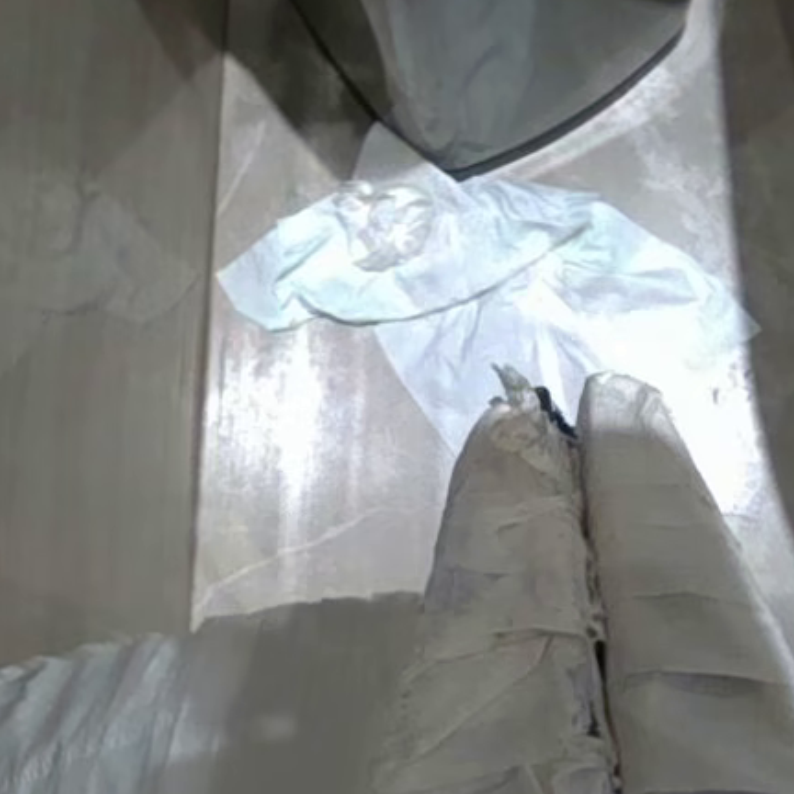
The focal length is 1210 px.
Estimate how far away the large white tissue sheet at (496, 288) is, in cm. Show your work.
Actual span ≈ 13.6 cm
Edges: (421, 405), (561, 189)
Span in the image = √((561 − 421)² + (405 − 189)²) = 257 px
Distance = focal length × actual span / span in the image = 1210 × 13.6 / 257 = 64.0 cm
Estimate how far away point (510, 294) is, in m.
0.629
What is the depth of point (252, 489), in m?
0.636
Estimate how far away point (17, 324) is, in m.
0.416
